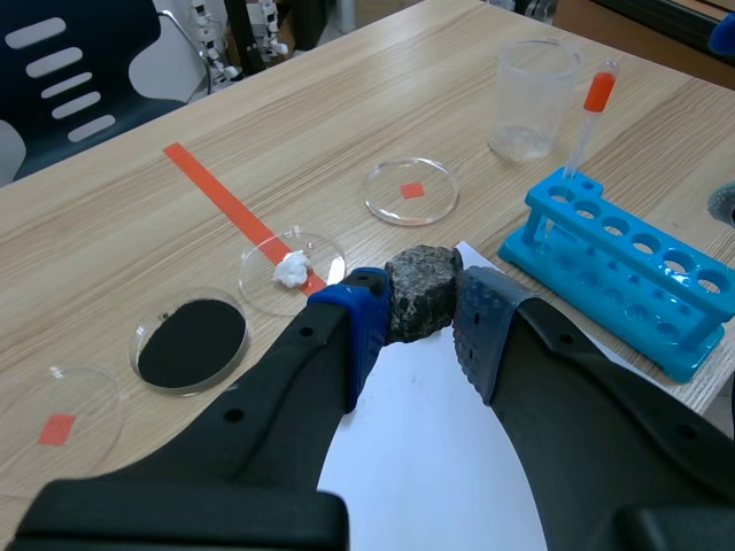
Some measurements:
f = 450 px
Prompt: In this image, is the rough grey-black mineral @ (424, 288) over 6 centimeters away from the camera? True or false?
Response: True

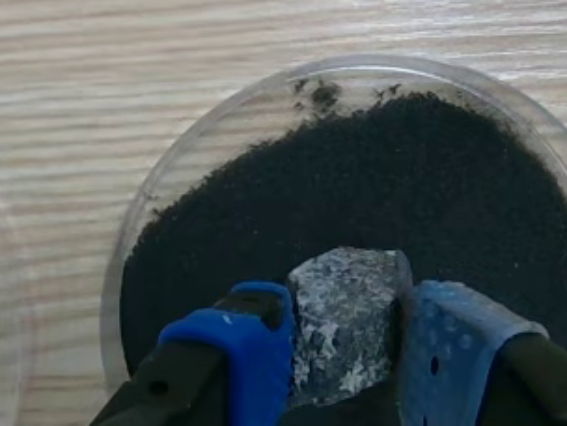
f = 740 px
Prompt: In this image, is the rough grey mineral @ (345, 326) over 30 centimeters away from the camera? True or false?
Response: False

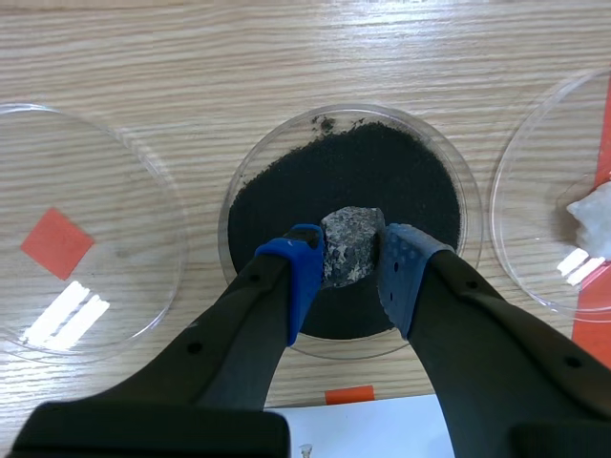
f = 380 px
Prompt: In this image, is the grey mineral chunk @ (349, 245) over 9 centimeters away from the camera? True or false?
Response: True

